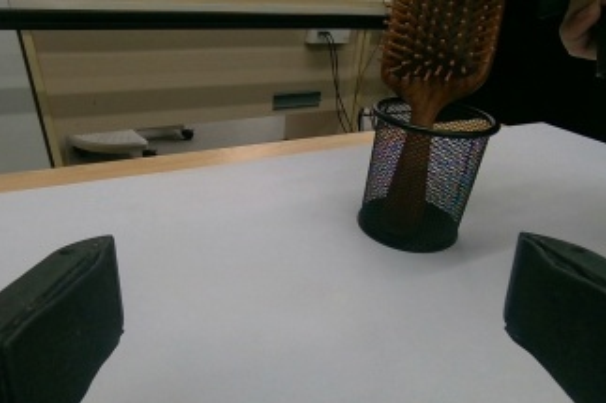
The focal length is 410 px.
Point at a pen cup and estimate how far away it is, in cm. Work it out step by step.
Location: (417, 192)
Edges: (371, 168), (473, 183)
Apparent size = √((473 − 371)² + (183 − 168)²) = 103 px
Physical size ≈ 7.3 cm
Depth = focal length × physical size ÷ apparent size = 410 × 7.3 ÷ 103 = 29.1 cm
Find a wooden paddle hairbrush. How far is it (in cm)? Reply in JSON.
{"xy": [443, 32], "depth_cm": 29.5}
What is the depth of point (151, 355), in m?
0.218
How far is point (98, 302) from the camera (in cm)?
8.1
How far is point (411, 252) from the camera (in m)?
0.315
